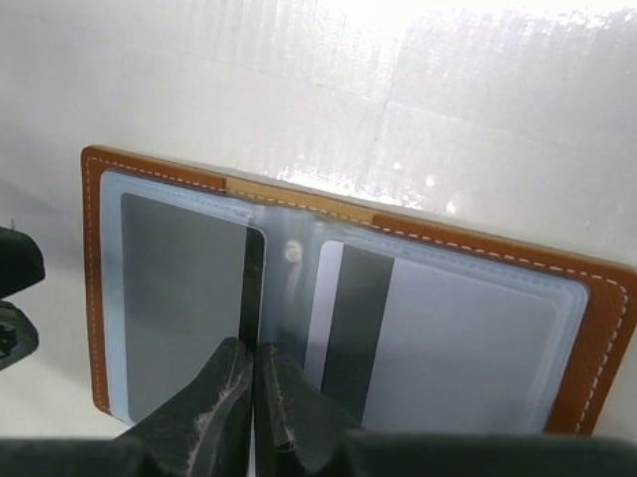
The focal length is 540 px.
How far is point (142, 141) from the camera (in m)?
0.156
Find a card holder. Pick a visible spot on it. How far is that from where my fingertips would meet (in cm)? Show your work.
Where the fingertips would meet: pixel (259, 350), depth ~ 14.9 cm
Card holder: pixel (431, 326), depth ~ 12.5 cm
Ahead = object depth - fingertip depth = 12.5 - 14.9 = -2.4 cm
Right of the fingertips ~ 4.0 cm
Down from the fingertips ~ -0.9 cm
Total distance = sqrt(ahead**2 + right**2 + down**2) = sqrt((-2.4)**2 + 4.0**2 + (-0.9)**2) = 4.8 cm
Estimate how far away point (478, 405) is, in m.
0.126
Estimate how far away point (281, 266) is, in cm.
14.1
